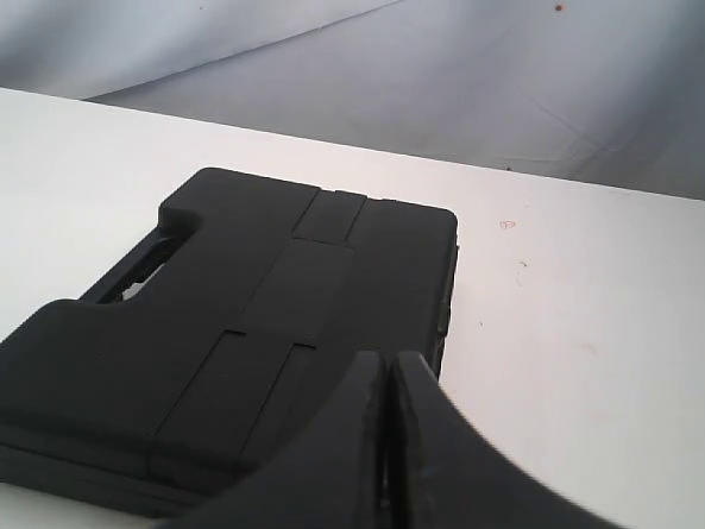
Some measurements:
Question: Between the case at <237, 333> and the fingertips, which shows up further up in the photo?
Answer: the case at <237, 333>

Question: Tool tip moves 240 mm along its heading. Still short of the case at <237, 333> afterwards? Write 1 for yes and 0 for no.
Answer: 0

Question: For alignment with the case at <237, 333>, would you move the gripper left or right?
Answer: left

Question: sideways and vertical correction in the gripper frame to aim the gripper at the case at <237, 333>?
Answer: 72 mm to the left and 66 mm down

